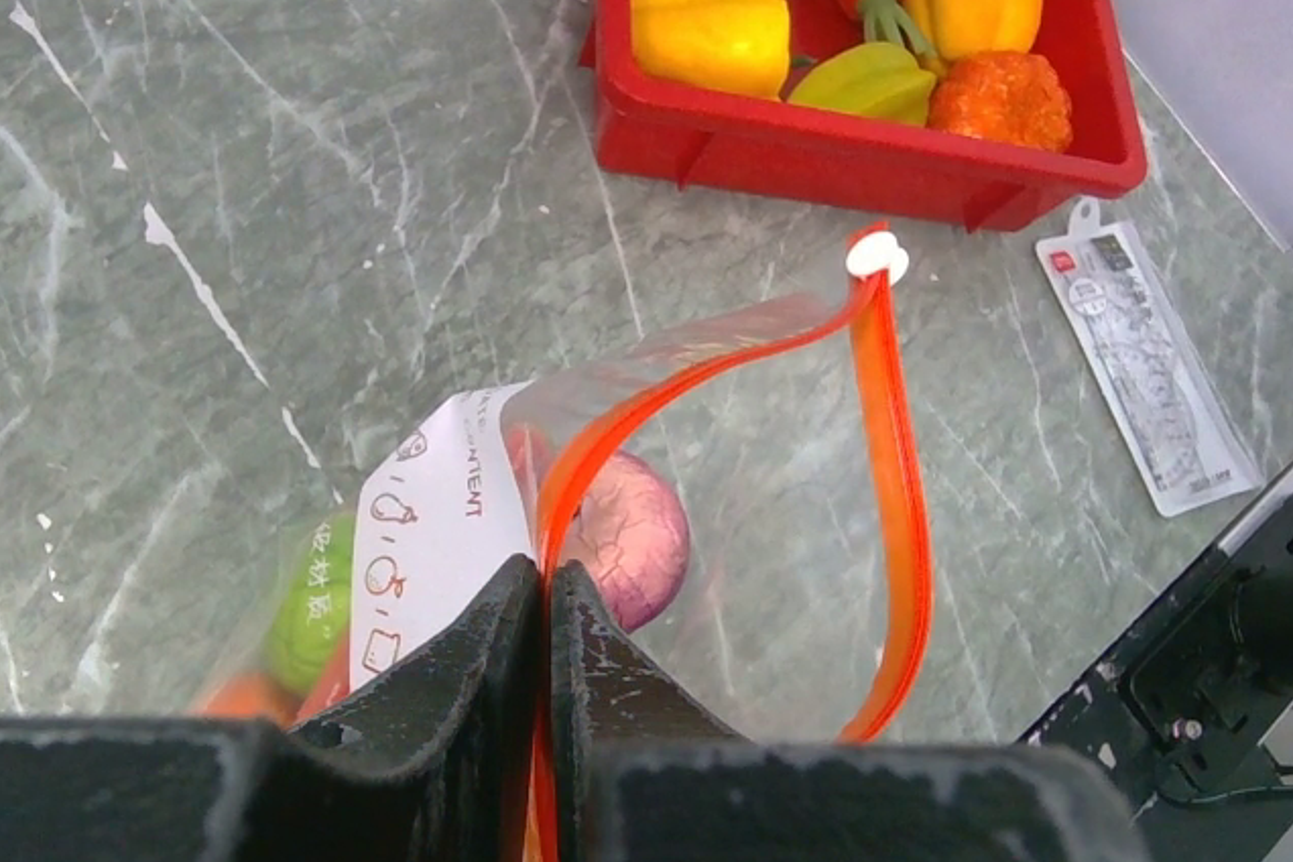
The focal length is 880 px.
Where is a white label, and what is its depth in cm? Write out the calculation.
Pixel: (1188, 450)
Opposite edges: (1071, 217), (1213, 500)
Size in the image = √((1213 − 1071)² + (500 − 217)²) = 317 px
Physical size ≈ 18.4 cm
Depth = focal length × physical size / size in the image = 880 × 18.4 / 317 = 51.1 cm
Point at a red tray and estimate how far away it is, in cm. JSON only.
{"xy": [686, 135], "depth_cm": 41.7}
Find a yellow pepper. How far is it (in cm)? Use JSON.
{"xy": [710, 23], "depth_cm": 41.4}
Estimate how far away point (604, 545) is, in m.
0.290
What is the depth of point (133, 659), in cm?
33.7
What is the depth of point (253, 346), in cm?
38.3
